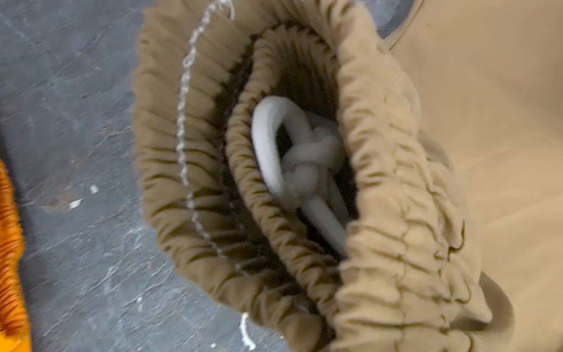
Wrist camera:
Straight-line distance, the surface at (469, 25) to the surface at (513, 201): 0.122m.
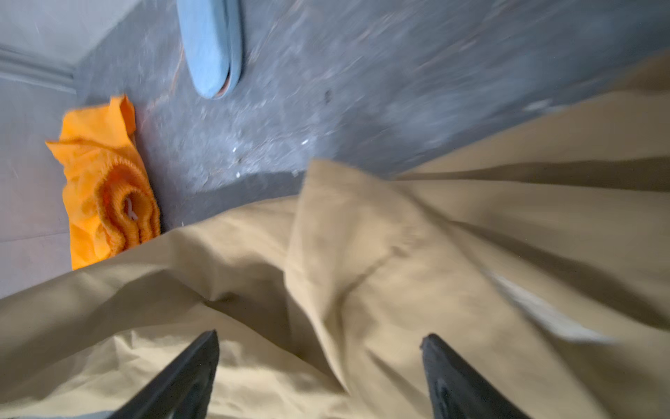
Straight-line distance, the surface at (105, 237) to the surface at (256, 66): 0.315m.
